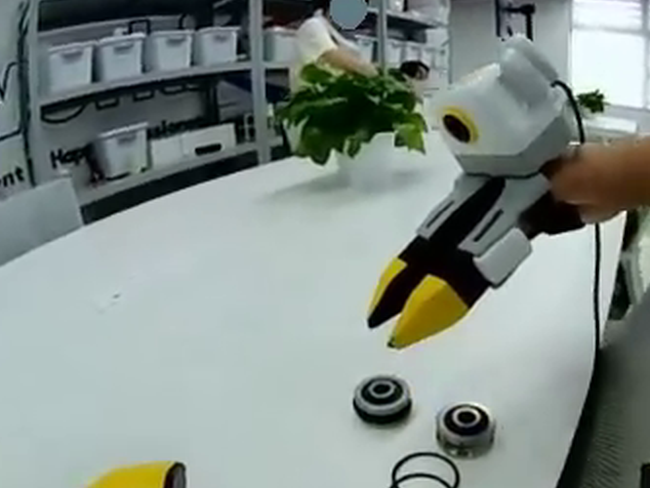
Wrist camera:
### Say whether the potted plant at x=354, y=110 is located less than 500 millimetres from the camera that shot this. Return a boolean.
false

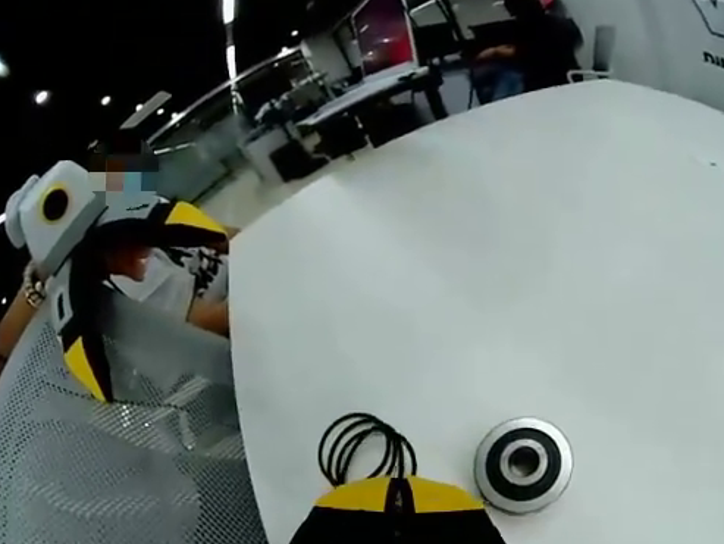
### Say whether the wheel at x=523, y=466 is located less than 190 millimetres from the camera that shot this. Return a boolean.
true

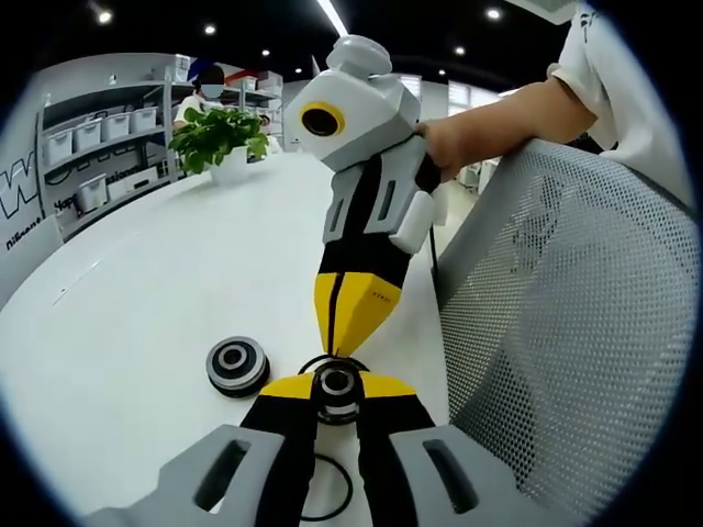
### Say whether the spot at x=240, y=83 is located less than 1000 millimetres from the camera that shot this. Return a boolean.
false

